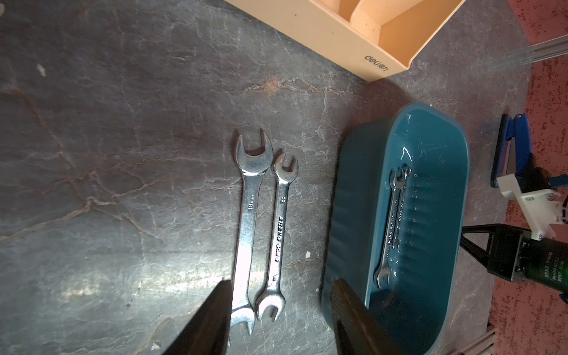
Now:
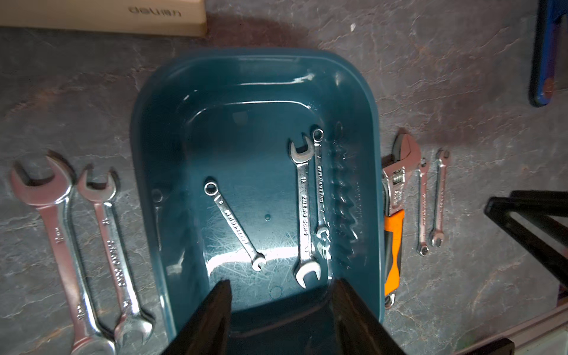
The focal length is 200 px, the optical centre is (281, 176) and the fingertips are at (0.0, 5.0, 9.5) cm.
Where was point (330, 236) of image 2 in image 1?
[399, 248]
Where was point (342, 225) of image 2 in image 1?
[413, 241]
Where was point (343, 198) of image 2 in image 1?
[416, 220]
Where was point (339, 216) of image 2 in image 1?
[410, 234]
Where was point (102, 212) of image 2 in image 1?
[282, 191]
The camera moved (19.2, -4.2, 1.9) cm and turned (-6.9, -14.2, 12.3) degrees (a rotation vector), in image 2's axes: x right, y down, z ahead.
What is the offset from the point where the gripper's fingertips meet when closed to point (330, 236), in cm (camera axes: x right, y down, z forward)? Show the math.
In image 1: (399, 248)
Lens distortion: small
Without the rotation = (399, 248) rotated by (6.9, 14.2, -12.3) degrees = (487, 197)
Disparity in x = 487 - 330 = 157 px
Pixels from centre = 487 - 281 = 206 px
Depth = (focal length * move right - pixels from centre * move ahead) / disparity = (200 * 19.2 - 206 * 1.9) / 157 = (3840 - 391.4) / 157 = 3448.6 / 157 = 22.0 cm
Right of the camera: about 5.4 cm
Down from the camera: about 6.2 cm
Offset = (right, down, depth) - fingertips = (5.4, 6.2, 22.0) - (0.0, 5.0, 9.5) = (5.4, 1.2, 12.5) cm
Between the fingers? no
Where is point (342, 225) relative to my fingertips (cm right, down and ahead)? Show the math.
In image 1: (413, 241)
Lens distortion: small
Without the rotation = (413, 241) rotated by (6.9, 14.2, -12.3) degrees = (506, 186)
Disparity in x = 506 - 342 = 164 px
Pixels from centre = 506 - 281 = 225 px
Depth = (focal length * move right - pixels from centre * move ahead) / disparity = (200 * 19.2 - 225 * 1.9) / 164 = (3840 - 427.5) / 164 = 3412.5 / 164 = 20.8 cm
Right of the camera: about 6.3 cm
Down from the camera: about 4.8 cm
Offset = (right, down, depth) - fingertips = (6.3, 4.8, 20.8) - (0.0, 5.0, 9.5) = (6.3, -0.2, 11.3) cm
Between the fingers? no
